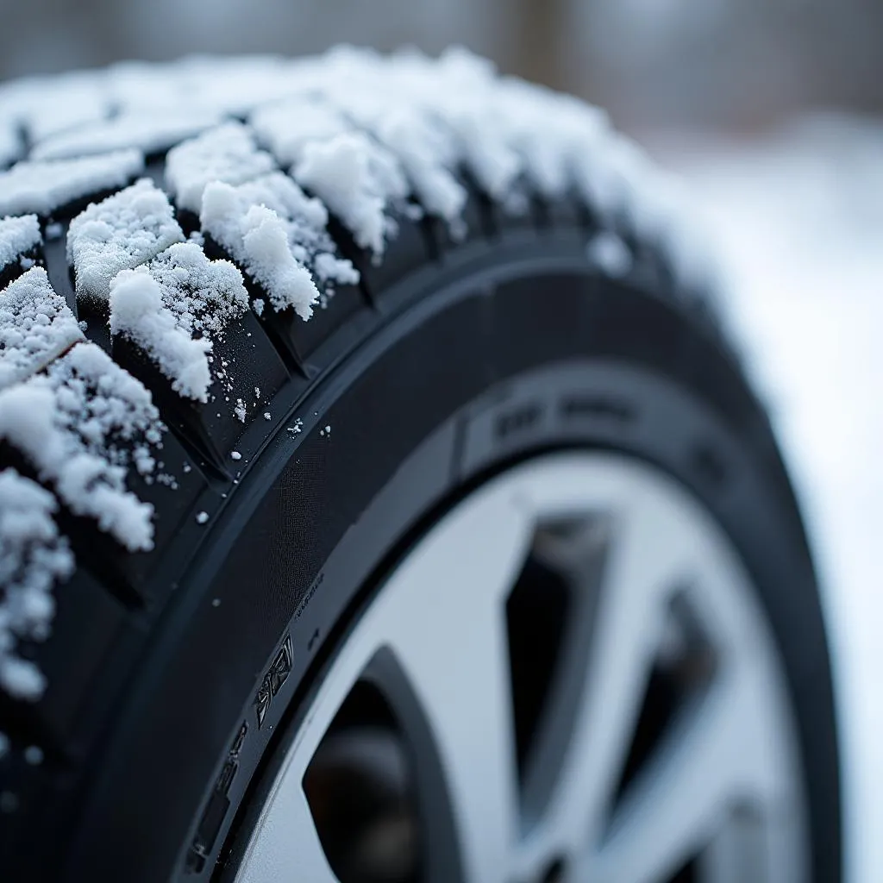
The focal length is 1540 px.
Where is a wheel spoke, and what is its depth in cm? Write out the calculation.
Position in the image: (617, 663)
Endpoints: (575, 846), (652, 502)
Span in the image = sqrt((652 - 575)**2 + (846 - 502)**2) = 353 px
Actual span ~ 13.4 cm
Distance from the camera = focal length * actual span / span in the image = 1540 * 13.4 / 353 = 58.5 cm
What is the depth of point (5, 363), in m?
0.41
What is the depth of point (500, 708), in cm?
52.6
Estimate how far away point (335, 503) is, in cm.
44.9
